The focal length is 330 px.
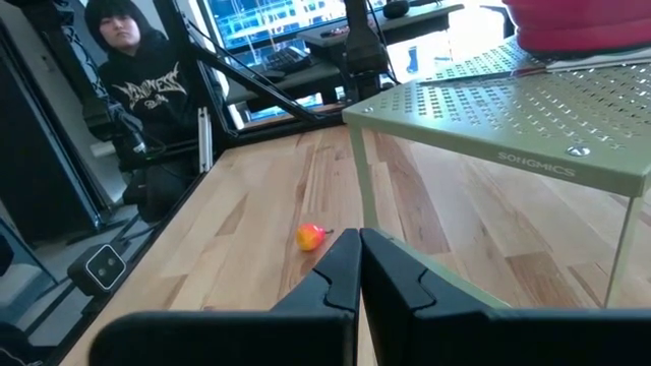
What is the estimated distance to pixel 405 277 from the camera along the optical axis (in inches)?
2.76

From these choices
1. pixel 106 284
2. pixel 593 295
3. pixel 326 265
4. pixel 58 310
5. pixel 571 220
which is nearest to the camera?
pixel 326 265

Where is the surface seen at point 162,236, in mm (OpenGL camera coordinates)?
(-260, -82, -502)

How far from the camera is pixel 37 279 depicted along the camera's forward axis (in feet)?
5.915

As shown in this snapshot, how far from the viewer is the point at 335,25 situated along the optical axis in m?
1.224

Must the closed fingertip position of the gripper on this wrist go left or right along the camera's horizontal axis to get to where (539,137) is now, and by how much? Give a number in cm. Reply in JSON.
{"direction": "right", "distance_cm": 11.0}

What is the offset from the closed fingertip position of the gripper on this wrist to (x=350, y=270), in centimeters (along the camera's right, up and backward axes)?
(-0.7, -0.1, 3.6)

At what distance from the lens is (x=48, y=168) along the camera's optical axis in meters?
2.237

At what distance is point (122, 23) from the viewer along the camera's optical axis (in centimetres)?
132.8

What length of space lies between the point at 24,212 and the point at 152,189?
1855 millimetres

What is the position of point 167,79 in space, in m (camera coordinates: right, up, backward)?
(-0.724, 0.452, -1.437)

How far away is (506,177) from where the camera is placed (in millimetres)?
427

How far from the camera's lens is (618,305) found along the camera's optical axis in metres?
0.250

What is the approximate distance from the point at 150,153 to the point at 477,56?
779 mm

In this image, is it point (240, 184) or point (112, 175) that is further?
point (112, 175)

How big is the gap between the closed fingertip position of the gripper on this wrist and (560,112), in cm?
18.4

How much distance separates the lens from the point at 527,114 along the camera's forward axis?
0.727 feet

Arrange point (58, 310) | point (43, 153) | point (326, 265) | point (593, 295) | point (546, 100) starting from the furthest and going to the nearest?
point (43, 153) → point (58, 310) → point (593, 295) → point (546, 100) → point (326, 265)

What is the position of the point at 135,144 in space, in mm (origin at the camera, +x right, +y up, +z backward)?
(-495, 96, -826)

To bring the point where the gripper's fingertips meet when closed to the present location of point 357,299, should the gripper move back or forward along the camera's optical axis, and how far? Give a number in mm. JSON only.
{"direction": "back", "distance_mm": 46}

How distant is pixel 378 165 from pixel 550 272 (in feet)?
0.979

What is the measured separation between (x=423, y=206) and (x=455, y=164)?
0.112m

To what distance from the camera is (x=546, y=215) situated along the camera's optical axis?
35.1 centimetres

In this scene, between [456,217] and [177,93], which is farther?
[177,93]

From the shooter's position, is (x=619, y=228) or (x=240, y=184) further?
(x=240, y=184)

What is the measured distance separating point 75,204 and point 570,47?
9.673ft

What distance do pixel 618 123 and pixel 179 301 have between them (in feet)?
1.360
